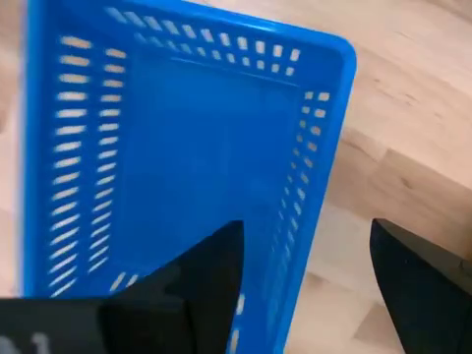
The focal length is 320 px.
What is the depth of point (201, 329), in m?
0.063
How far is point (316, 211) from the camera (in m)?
0.120
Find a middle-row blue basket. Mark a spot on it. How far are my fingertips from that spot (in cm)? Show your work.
Where the fingertips would meet: at (308, 232), depth ≈ 10.9 cm
Middle-row blue basket: at (157, 168), depth ≈ 17.8 cm
Forward = object depth - fingertip depth = 17.8 - 10.9 = 6.9 cm
Right of the fingertips ≈ -7.7 cm
Down from the fingertips ≈ -2.4 cm
Total distance = √(forward² + right² + down²) = √(6.9² + (-7.7)² + (-2.4)²) = 10.6 cm
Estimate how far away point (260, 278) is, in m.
0.192
